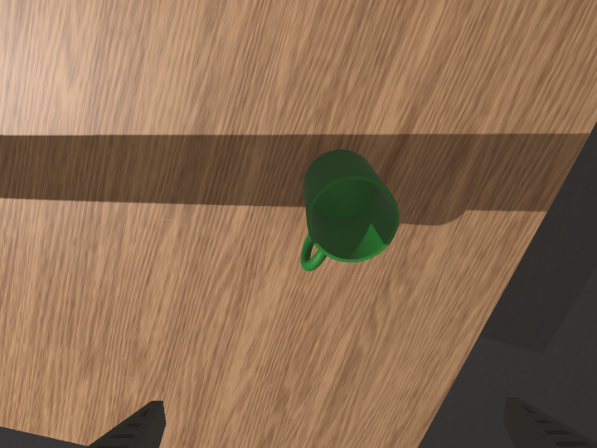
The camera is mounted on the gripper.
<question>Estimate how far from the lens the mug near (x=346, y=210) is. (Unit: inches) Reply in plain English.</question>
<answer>The mug near (x=346, y=210) sits 18.7 inches from the camera.</answer>
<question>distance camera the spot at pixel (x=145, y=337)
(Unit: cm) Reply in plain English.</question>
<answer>In this image, the depth of the spot at pixel (x=145, y=337) is roughly 53.0 centimeters.</answer>
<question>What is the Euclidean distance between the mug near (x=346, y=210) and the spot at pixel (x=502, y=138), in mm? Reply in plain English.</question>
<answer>A string stretched from the mug near (x=346, y=210) to the spot at pixel (x=502, y=138) would measure 174 millimeters.</answer>
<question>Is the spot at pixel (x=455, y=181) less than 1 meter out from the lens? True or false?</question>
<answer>True</answer>
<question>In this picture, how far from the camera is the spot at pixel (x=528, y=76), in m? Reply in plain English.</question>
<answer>The distance from the camera to the spot at pixel (x=528, y=76) is 0.434 meters.</answer>
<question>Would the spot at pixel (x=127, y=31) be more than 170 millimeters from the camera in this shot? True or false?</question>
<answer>True</answer>
